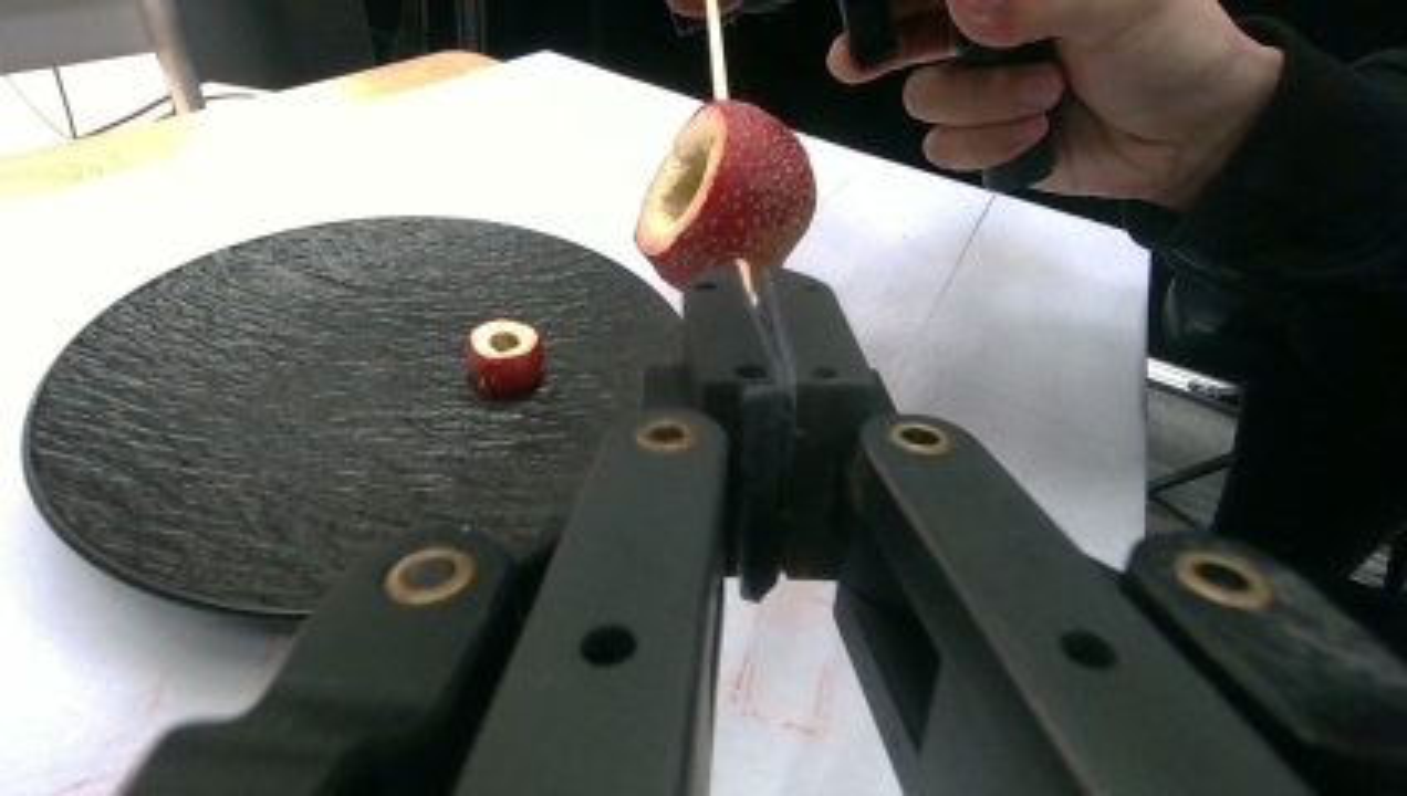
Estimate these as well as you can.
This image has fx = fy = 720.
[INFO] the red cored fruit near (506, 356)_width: 26 millimeters
